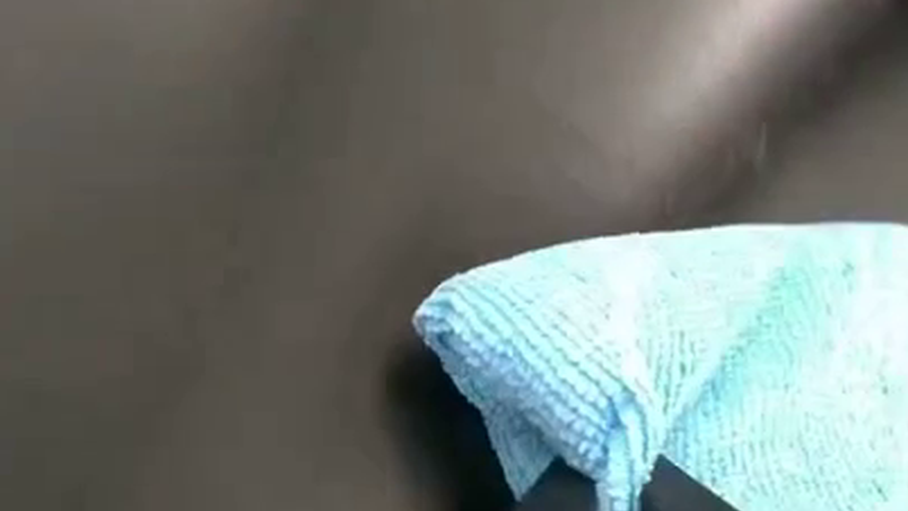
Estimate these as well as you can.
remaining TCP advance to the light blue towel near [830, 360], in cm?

Around 3.2 centimeters

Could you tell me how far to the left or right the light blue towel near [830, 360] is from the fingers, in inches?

Right 1.8 inches

